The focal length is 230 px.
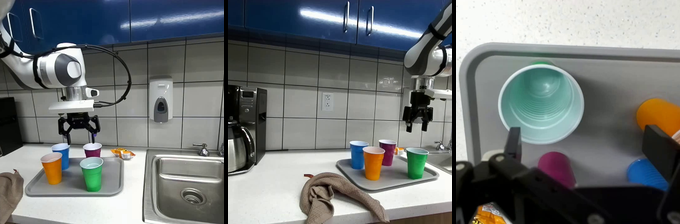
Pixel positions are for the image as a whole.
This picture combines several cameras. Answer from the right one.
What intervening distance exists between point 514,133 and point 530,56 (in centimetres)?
21.5

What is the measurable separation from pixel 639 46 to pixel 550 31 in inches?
5.27

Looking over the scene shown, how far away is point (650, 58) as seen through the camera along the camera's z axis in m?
0.36

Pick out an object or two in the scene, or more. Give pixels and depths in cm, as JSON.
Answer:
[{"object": "grey tray", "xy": [609, 71], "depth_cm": 36.1}, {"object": "green cup", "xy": [541, 103], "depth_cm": 34.1}]

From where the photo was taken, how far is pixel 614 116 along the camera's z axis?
15.52 inches

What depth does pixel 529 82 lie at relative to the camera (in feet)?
1.14

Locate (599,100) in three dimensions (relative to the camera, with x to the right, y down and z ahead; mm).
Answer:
(49, -20, 378)

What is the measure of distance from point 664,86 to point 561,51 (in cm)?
17.6

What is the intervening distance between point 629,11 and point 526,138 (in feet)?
0.74

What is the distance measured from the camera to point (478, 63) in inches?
12.89

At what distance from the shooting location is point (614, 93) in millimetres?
377

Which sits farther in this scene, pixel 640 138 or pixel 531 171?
pixel 640 138

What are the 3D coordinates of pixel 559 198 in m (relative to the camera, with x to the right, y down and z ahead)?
(-0.003, 0.030, 0.080)

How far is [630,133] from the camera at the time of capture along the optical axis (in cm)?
41.0

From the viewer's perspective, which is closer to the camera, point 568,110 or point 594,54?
point 568,110

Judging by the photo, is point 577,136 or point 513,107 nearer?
point 513,107

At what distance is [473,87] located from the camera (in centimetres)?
34.1

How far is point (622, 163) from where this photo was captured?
43.5 centimetres
